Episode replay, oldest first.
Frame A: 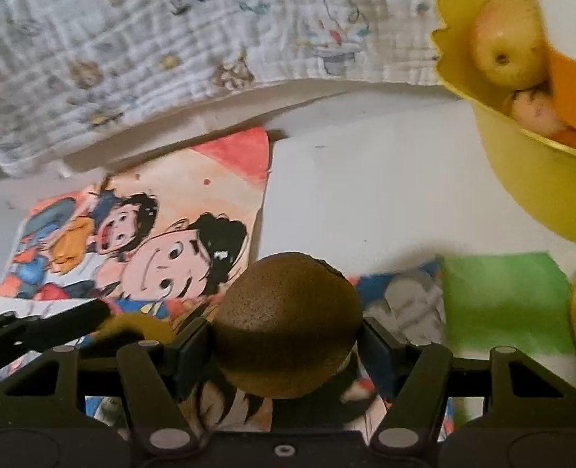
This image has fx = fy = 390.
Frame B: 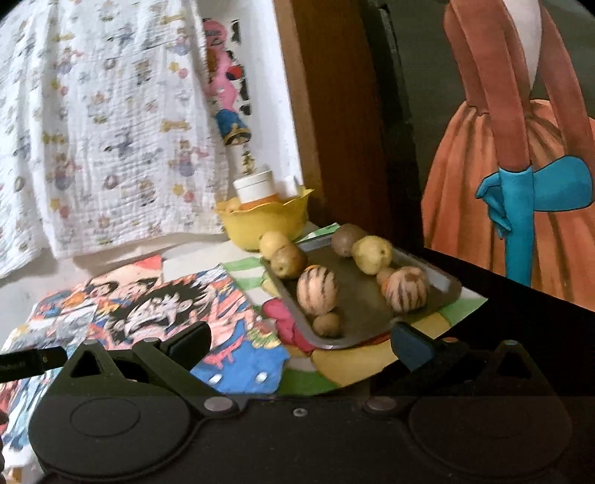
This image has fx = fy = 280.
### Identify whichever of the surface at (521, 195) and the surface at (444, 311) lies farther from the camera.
surface at (521, 195)

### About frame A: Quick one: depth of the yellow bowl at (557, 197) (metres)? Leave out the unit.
0.144

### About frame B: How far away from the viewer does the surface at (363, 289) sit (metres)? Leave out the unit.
0.357

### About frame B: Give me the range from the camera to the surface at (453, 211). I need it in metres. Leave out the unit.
0.533

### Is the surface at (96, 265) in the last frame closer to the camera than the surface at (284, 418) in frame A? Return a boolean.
false

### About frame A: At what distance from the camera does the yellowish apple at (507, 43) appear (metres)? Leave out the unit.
0.162

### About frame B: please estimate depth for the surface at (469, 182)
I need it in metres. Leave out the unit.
0.469

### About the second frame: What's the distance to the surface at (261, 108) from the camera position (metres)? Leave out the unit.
0.622

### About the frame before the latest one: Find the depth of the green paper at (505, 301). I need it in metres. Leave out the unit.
0.177

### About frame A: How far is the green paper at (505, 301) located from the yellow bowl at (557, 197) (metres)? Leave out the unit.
0.062

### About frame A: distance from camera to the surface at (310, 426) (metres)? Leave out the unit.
0.178

